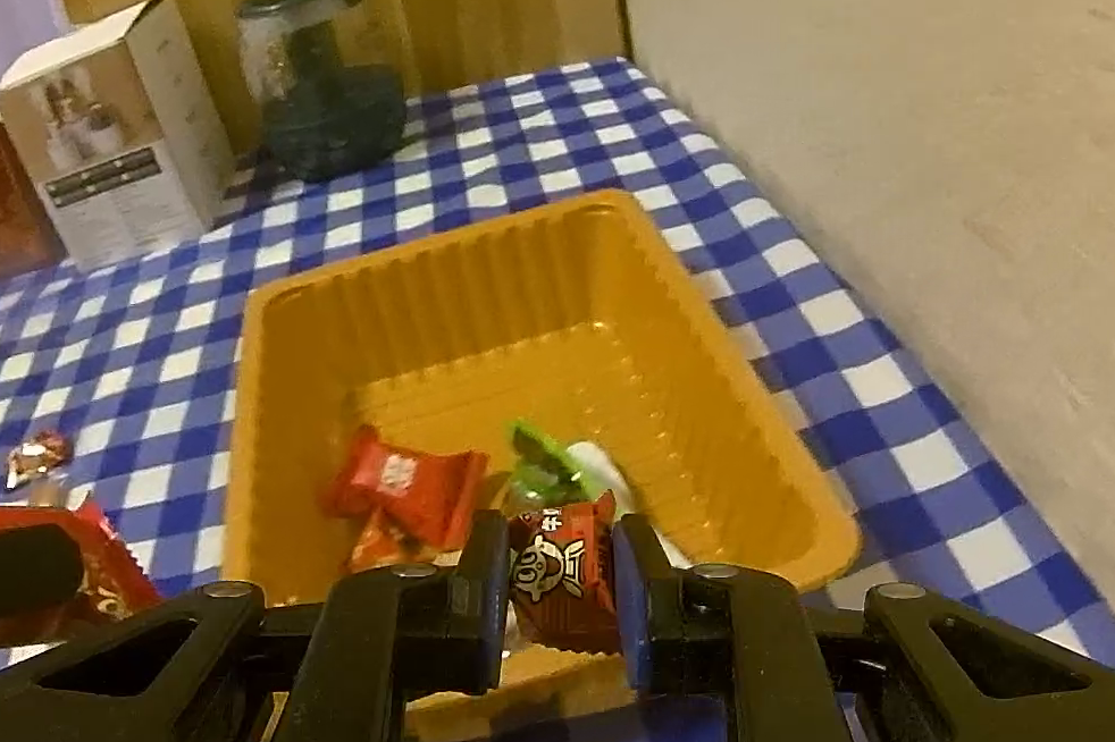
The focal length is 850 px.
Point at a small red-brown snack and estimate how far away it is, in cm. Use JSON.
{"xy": [559, 546], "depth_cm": 12.9}
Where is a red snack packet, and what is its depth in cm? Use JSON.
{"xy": [426, 489], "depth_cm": 36.3}
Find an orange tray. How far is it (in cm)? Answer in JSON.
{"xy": [564, 315], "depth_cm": 47.0}
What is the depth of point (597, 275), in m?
0.462
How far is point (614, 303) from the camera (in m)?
0.460
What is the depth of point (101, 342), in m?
0.561
